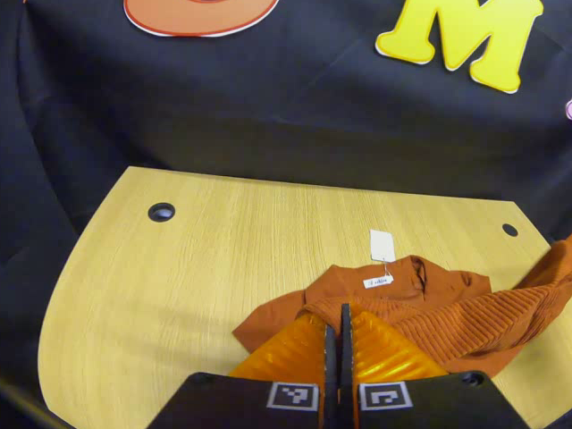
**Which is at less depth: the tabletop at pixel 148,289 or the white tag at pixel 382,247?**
the tabletop

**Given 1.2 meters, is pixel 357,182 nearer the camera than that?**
yes

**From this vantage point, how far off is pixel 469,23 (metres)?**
approximately 0.300 meters

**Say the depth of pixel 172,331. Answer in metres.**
approximately 0.361 meters

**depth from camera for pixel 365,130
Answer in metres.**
approximately 0.472 meters

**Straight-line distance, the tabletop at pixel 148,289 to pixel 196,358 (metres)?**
approximately 0.153 meters

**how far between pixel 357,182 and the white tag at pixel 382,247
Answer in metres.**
approximately 0.160 meters

